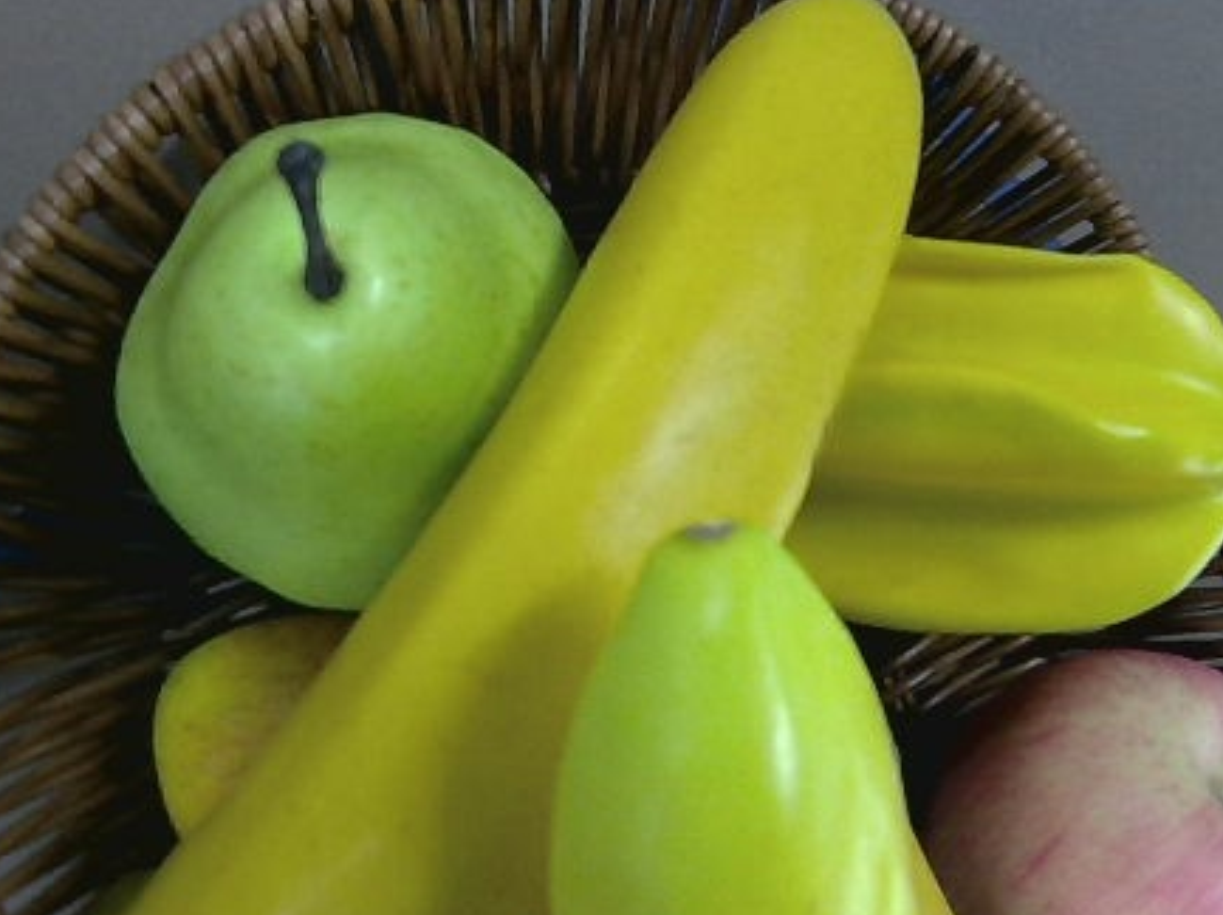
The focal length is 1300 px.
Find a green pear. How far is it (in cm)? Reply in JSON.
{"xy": [354, 292], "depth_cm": 15.9}
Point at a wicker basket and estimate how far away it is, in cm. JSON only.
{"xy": [40, 594], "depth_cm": 21.3}
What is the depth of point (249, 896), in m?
0.15
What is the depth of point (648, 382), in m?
0.16
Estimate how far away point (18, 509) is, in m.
0.21
